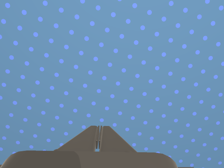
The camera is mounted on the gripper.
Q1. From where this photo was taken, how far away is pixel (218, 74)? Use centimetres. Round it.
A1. 25 cm

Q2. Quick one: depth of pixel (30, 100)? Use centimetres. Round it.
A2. 27 cm

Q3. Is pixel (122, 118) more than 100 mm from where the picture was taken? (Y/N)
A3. Y

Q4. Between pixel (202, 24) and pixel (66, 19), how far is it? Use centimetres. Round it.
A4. 15 cm

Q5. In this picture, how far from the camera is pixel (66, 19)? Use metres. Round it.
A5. 0.24 m

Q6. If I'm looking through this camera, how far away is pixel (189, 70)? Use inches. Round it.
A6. 10 in

